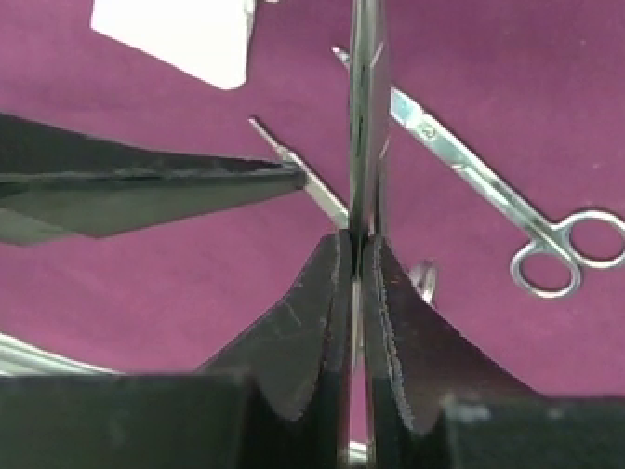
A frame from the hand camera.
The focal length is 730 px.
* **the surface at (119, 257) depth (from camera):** 15.4 in
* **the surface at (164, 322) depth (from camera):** 16.2 in
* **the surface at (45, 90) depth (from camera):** 13.2 in
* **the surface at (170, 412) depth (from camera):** 1.4 in
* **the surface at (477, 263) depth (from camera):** 11.9 in
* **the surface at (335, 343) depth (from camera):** 3.7 in
